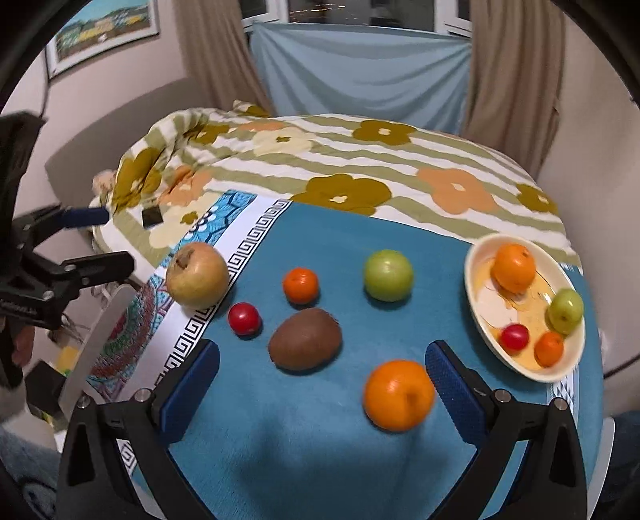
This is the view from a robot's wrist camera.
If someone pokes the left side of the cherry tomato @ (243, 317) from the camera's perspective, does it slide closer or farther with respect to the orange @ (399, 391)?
closer
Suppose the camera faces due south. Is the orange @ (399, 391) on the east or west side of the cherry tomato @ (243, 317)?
west
